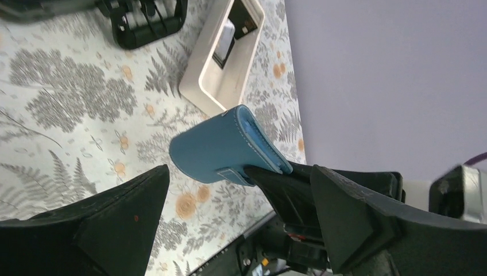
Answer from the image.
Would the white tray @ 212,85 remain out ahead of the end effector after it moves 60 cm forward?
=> No
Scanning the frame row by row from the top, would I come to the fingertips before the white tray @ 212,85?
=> No.
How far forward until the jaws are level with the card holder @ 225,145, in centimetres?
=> 4.7 cm or so.
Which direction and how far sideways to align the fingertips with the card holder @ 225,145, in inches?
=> Roughly 0.5 in left.
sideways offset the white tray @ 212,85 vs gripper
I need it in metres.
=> Something like 0.059 m left.
